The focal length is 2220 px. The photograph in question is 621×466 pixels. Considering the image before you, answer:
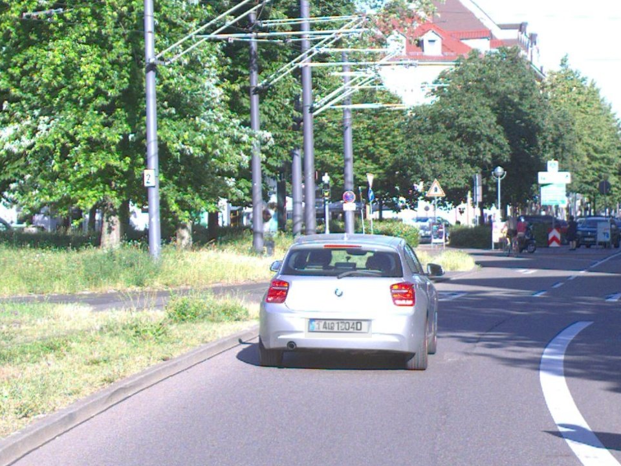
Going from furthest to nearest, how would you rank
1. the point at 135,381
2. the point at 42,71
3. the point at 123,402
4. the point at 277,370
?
the point at 42,71 → the point at 277,370 → the point at 135,381 → the point at 123,402

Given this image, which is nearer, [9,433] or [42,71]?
[9,433]

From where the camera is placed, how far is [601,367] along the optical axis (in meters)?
24.1

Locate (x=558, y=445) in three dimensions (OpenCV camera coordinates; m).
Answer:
(1.79, 1.52, 15.97)

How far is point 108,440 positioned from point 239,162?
42636mm

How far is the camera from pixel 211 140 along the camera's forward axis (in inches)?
2165

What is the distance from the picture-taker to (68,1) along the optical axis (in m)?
53.6

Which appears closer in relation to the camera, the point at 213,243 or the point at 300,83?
the point at 213,243

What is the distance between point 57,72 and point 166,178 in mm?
5655

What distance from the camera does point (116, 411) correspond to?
17.9 metres

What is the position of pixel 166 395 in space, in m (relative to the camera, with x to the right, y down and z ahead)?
(-1.28, 1.43, 19.63)

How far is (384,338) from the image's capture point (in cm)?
2206

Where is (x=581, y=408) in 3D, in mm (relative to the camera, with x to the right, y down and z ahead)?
(2324, 1494, 18996)

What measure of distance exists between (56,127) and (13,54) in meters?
2.18

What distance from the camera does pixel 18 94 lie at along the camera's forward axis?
219ft

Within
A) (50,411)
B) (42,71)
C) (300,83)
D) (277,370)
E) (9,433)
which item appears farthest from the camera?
(300,83)

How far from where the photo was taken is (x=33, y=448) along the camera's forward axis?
47.6ft

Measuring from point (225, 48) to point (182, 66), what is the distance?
192cm

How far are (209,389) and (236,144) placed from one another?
34.2 metres

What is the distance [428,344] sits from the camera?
22246mm

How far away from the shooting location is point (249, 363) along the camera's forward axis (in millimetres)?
23848

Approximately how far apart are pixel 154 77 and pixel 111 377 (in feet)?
115
